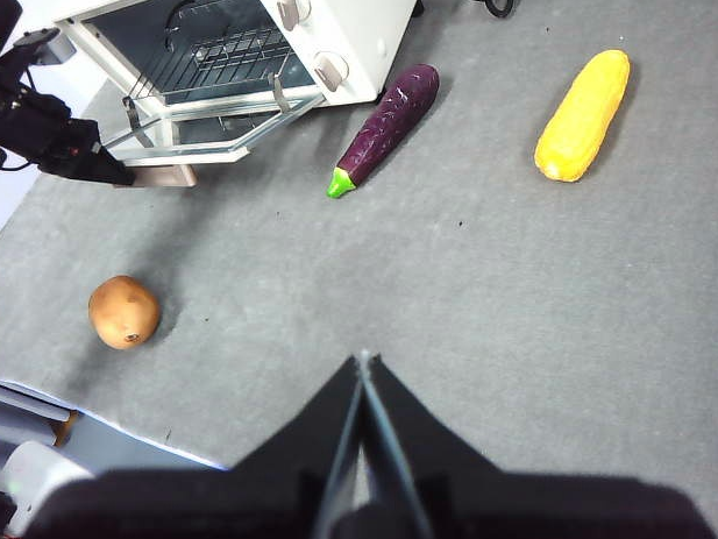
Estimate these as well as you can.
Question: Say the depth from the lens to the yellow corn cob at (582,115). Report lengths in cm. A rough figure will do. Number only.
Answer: 41

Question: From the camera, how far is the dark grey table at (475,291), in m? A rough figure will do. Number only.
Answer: 0.42

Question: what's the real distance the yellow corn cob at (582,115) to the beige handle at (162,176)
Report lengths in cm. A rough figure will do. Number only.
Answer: 41

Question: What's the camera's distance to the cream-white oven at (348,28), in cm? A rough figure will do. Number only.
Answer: 49

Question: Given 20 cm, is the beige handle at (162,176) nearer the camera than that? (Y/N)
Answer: N

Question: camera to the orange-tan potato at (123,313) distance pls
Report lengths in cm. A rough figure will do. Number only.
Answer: 53

